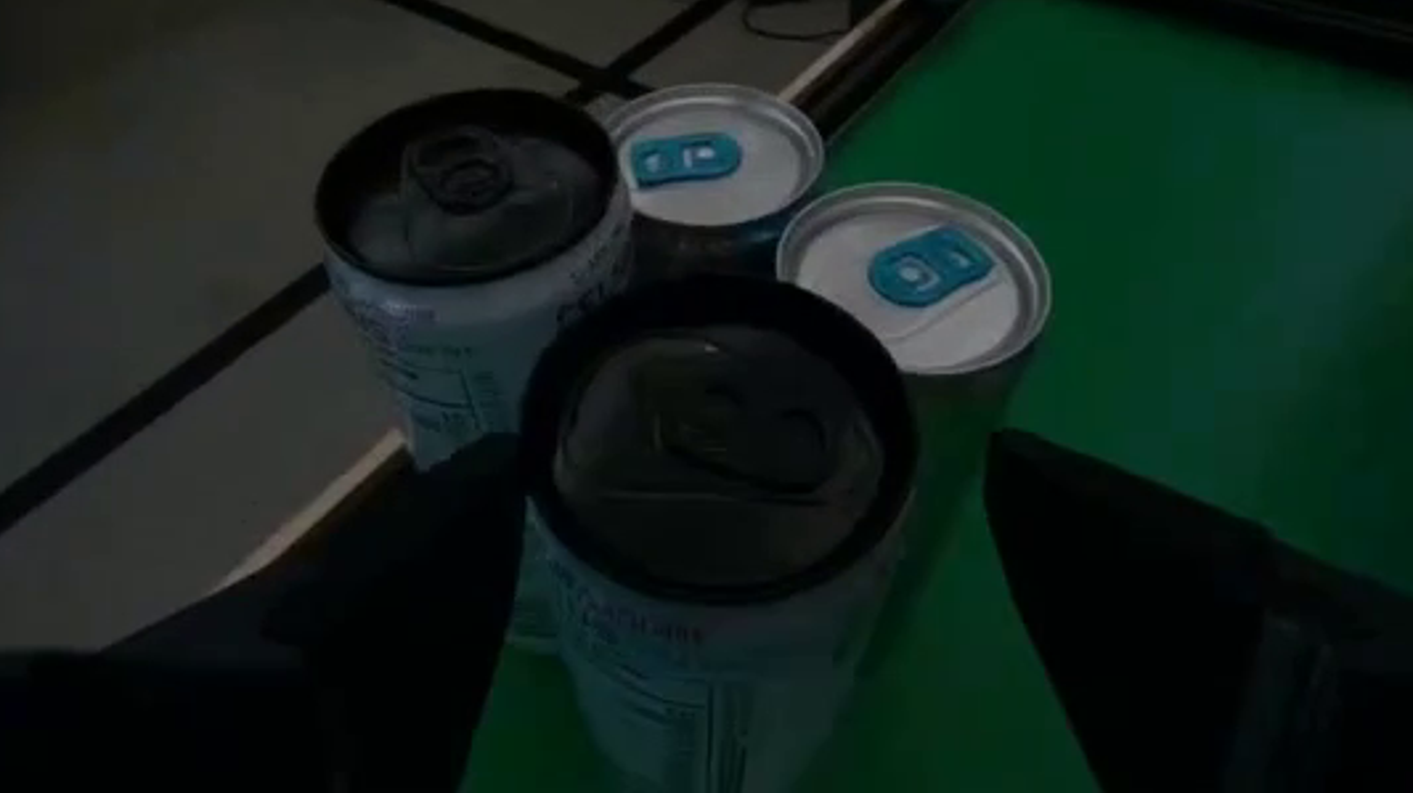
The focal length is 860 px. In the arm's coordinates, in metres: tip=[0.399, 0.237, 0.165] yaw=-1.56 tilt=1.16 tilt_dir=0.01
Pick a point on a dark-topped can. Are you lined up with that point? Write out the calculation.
Dark-topped can: at (711, 476)
Where the gripper would land, going straight down: (746, 499)
Gap right in the picture ≈ -0.005 m
Gap up in the picture ≈ 0.004 m
Picture right, in the arm's axes = (cos(yaw), sin(yaw)) = (cos(-1.56), sin(-1.56)) = (0.011, -1.000)
Picture up, in the arm's axes = (-sin(yaw), cos(yaw)) = (1.000, 0.011)
Move = gap right * picture right + gap up * picture up = -0.005 * (0.011, -1.000) + 0.004 * (1.000, 0.011) = (0.004, 0.005) m
Target = tip + move = (0.399, 0.237) + (0.004, 0.005) = (0.403, 0.242) m
Length of the move = sqrt(0.004^2 + 0.005^2) = 0.006 m
Lined up (within 0.02 m)? 0.006 < 0.02, so yes
